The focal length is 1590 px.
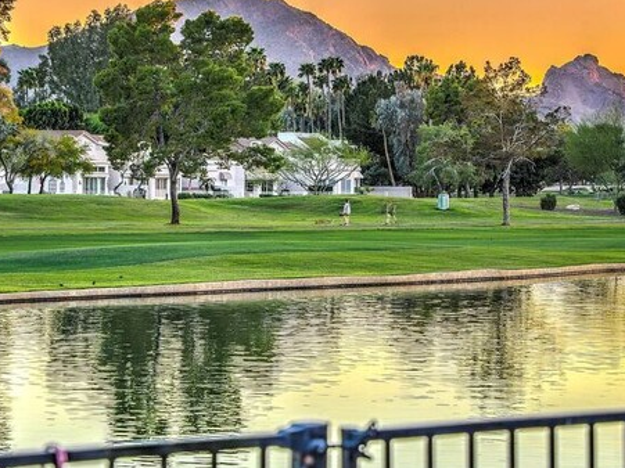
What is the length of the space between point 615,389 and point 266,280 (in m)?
17.3

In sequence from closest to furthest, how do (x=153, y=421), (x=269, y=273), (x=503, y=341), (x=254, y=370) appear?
1. (x=153, y=421)
2. (x=254, y=370)
3. (x=503, y=341)
4. (x=269, y=273)

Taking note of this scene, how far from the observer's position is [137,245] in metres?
48.3

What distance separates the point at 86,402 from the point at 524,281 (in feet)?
74.6

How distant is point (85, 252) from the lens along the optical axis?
43869mm

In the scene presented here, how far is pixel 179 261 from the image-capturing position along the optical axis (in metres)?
41.6

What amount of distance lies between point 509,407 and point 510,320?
424 inches

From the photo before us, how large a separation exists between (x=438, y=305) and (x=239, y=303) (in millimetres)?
3869

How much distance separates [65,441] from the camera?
1476 cm

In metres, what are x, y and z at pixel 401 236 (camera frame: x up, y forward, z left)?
(-0.08, 62.54, -3.49)

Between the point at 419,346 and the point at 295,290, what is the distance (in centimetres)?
1212

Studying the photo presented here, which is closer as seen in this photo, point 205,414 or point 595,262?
point 205,414

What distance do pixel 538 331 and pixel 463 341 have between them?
2048 mm

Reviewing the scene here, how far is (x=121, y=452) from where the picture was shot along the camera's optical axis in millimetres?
6366

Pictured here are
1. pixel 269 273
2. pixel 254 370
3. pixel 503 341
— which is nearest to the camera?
pixel 254 370

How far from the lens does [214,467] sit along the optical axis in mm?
6566

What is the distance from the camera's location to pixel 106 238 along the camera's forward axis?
60.1 m

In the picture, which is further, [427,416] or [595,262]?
[595,262]

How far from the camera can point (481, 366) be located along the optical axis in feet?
67.3

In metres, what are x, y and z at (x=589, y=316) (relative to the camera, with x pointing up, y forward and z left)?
(-1.47, 28.29, -4.94)

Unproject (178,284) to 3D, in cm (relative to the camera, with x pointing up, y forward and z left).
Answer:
(-106, 3358, 283)

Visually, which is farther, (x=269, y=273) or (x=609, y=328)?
(x=269, y=273)

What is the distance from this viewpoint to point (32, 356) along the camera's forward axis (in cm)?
2152
